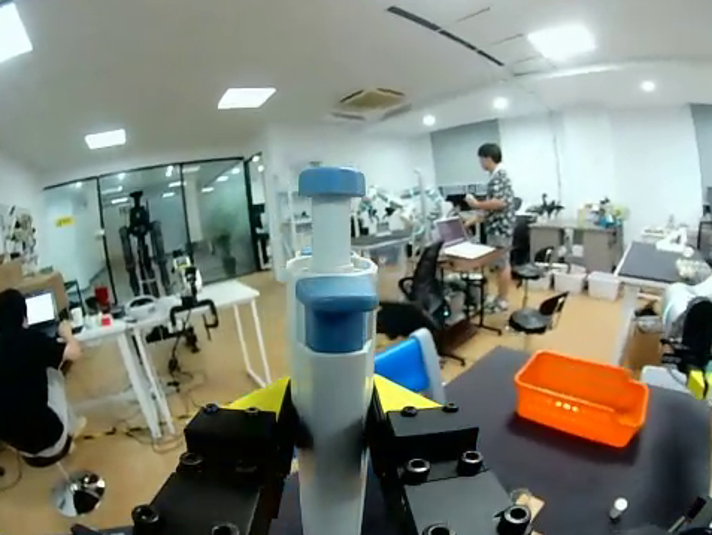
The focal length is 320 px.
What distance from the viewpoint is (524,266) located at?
2586 millimetres

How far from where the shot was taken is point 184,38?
1644 mm

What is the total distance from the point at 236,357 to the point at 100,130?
339.5 centimetres

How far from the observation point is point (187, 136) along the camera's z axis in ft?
13.696

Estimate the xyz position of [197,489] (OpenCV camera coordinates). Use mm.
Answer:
(-34, 50, 52)

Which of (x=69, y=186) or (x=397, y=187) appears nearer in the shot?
(x=69, y=186)

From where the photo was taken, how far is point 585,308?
2625 mm

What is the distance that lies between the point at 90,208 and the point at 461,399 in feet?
19.336

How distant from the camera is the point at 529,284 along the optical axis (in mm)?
3518

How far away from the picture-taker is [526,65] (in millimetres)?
2660

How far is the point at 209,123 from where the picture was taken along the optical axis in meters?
3.852

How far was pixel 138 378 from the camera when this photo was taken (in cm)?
136.1

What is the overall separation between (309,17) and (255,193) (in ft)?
13.940

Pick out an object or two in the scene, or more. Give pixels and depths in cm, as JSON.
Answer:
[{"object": "pipette", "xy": [332, 320], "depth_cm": 7.7}]

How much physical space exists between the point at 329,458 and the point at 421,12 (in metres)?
2.677

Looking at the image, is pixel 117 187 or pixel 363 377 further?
pixel 117 187

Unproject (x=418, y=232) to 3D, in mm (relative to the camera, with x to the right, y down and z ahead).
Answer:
(606, -334, 3004)
